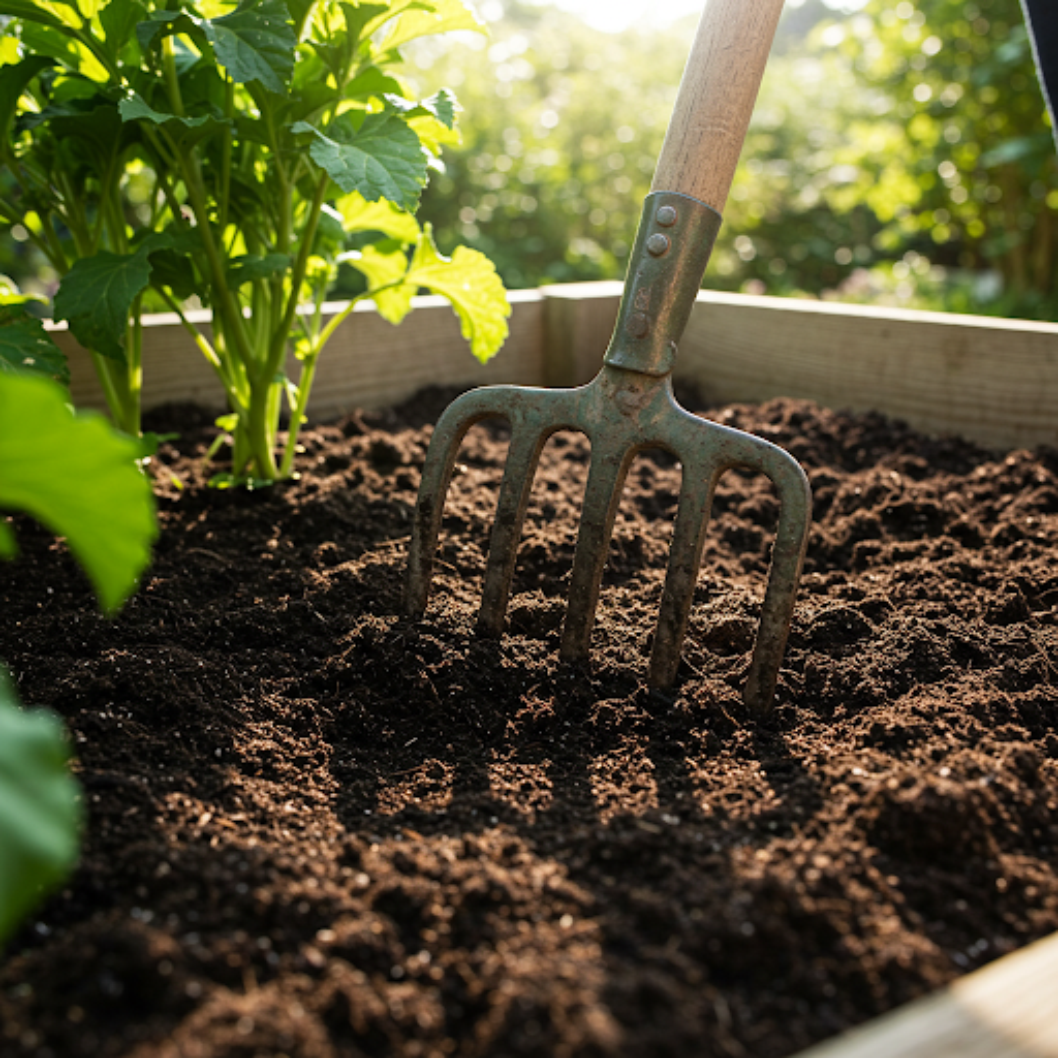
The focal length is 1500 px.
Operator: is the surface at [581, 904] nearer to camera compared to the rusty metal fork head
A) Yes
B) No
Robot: A) Yes
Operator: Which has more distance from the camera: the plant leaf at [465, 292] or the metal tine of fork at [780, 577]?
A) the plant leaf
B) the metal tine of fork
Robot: A) the plant leaf
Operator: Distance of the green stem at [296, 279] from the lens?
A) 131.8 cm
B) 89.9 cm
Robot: B) 89.9 cm
